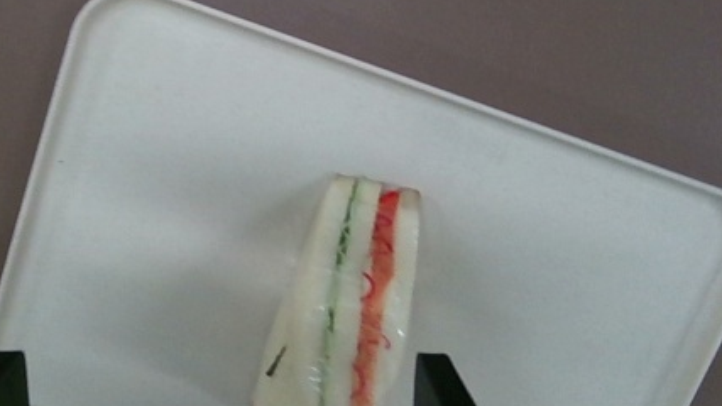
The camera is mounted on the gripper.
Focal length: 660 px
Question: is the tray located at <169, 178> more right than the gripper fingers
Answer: no

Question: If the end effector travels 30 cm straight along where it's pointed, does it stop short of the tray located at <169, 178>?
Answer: no

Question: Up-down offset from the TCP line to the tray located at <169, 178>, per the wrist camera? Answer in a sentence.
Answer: Go 0.7 cm up.

